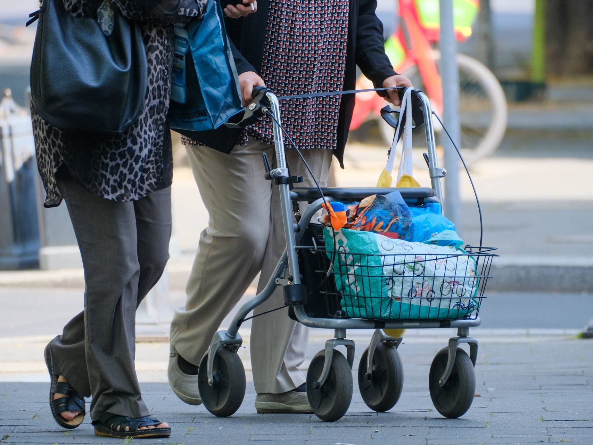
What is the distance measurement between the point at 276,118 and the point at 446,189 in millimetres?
6280

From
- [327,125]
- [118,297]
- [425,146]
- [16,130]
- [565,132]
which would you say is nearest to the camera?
[118,297]

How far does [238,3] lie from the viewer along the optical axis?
6.89 m

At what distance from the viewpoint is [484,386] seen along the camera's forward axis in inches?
359

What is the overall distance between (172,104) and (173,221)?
8.73 m

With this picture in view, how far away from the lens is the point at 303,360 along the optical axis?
8023 mm

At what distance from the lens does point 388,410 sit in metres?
7.56

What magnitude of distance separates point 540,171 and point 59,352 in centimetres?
1907

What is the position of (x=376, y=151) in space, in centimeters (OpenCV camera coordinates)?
(118, -106, 2968)

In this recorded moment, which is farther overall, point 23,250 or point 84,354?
point 23,250

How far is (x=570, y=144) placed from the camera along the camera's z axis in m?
31.7

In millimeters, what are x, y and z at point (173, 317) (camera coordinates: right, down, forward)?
(-493, 383, 8049)

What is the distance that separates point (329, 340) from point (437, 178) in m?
1.18

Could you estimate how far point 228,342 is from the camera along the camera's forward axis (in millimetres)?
7290

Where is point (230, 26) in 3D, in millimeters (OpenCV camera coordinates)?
(-248, -733, 7485)

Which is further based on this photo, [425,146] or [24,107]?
[24,107]

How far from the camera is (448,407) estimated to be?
702 centimetres

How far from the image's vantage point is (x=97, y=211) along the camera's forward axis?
6.40 meters

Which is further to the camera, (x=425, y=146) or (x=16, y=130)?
(x=425, y=146)

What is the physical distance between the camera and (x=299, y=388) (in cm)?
782

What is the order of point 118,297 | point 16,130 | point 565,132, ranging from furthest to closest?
point 565,132 > point 16,130 > point 118,297

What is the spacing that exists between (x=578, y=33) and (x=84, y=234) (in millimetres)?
50242

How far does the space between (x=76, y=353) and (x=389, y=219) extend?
117cm
